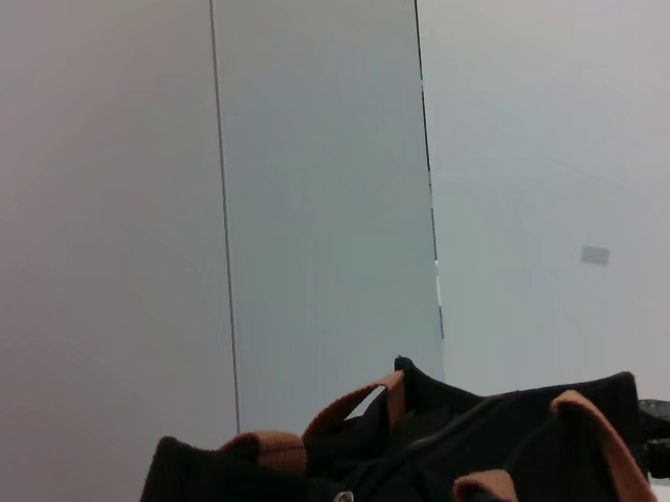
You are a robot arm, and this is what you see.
Query: Point column 637, row 90 and point column 275, row 217: distance? Give it in m.
Result: Around 0.453 metres.
Query: Tell me by how much point column 440, row 281 is farther from the camera than point column 190, row 226. Give it in m.
Result: Around 0.351 metres.
Query: Does point column 251, row 324 lie farther from the camera than point column 31, row 16?
Result: Yes.
Query: Depth of point column 275, row 217 from the viewer? Give it in m.
Result: Around 0.533 metres.
Query: Less than 0.8 metres from the camera: is that where point column 65, row 164 is?
Result: Yes.
